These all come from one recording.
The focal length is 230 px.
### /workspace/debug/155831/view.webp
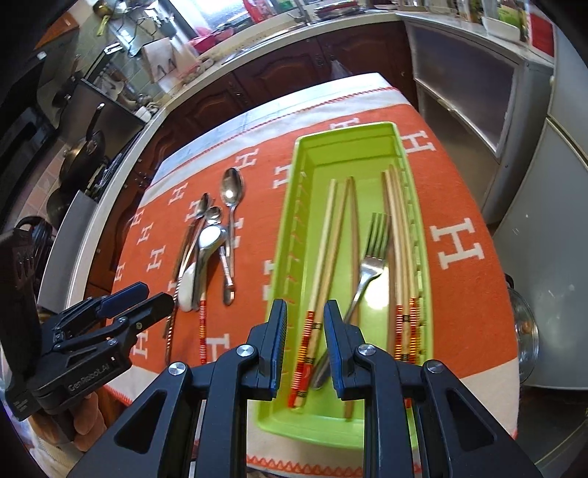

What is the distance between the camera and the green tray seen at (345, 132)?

Estimated at 23.8 centimeters.

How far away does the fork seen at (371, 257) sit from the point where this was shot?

I'd say 20.0 centimeters.

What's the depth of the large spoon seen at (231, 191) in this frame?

Close to 30.9 centimeters.

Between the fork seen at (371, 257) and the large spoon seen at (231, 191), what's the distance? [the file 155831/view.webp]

It comes to 21.9 centimeters.

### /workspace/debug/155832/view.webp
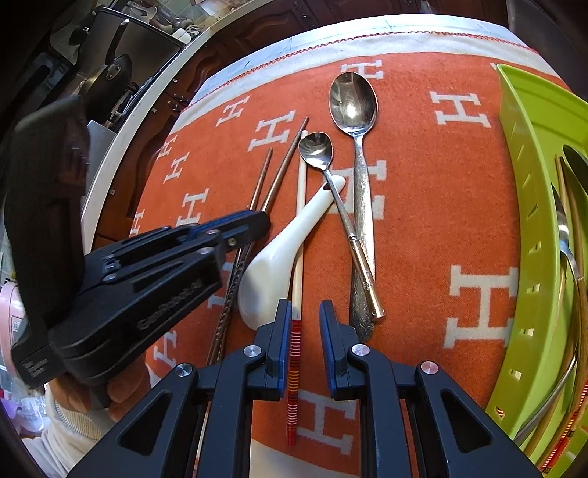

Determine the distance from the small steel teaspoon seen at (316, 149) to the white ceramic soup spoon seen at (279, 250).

Just about 8.3 centimeters.

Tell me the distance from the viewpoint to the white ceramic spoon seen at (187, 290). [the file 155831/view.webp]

Its depth is about 25.8 centimeters.

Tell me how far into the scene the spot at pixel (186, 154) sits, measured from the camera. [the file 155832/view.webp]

Close to 27.4 centimeters.

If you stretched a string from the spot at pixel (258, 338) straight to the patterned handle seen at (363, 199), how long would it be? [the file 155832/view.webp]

10.1 centimeters

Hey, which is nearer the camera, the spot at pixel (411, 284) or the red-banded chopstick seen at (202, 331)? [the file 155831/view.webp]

The spot at pixel (411, 284), it seems.

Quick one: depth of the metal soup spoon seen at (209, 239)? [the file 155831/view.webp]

The depth is 27.1 centimeters.

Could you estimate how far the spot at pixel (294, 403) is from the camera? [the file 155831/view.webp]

Around 16.6 centimeters.

